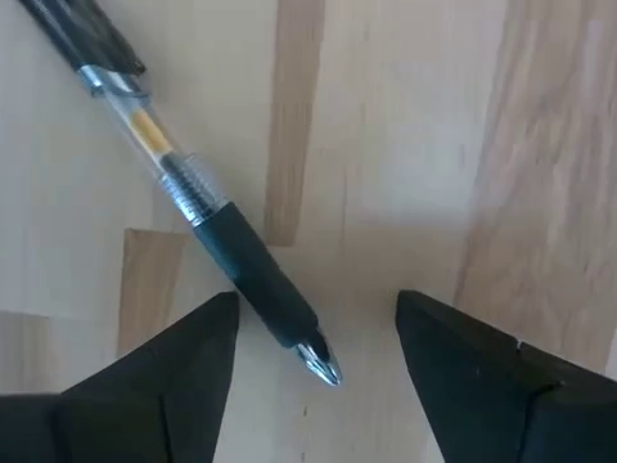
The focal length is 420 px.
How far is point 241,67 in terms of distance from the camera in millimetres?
90

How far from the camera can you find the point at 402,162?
0.320 feet

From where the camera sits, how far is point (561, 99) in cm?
9.9

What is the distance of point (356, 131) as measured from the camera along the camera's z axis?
95mm

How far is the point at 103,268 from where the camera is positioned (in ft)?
0.309

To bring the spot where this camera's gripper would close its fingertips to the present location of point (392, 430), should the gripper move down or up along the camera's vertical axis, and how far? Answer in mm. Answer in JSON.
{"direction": "down", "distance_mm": 32}

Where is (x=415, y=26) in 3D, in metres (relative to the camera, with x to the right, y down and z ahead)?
(0.023, -0.045, 0.093)

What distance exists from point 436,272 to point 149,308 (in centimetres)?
6.9

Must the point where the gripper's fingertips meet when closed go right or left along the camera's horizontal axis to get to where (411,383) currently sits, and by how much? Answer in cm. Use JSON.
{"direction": "right", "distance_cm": 2.4}

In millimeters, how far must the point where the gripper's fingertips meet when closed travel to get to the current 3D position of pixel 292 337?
14

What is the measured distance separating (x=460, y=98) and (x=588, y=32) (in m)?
0.031

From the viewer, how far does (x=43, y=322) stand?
0.310 ft

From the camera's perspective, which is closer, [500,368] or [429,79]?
[500,368]

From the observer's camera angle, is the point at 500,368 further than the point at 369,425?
No

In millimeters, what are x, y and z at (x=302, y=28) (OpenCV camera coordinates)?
(-1, -44, 91)

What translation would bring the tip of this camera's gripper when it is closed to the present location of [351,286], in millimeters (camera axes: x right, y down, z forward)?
(8, -6, -9)

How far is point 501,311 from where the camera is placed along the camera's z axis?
106 mm

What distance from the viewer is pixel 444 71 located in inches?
3.75

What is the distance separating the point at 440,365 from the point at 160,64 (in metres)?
0.086

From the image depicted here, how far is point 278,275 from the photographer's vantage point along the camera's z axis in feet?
0.318

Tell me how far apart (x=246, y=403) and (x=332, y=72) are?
0.267ft

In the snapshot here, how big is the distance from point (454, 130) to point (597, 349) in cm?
6.7

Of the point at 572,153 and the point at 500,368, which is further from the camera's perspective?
the point at 572,153

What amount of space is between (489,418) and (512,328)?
43 millimetres

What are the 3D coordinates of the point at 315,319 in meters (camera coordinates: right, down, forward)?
(0.001, 0.021, 0.100)
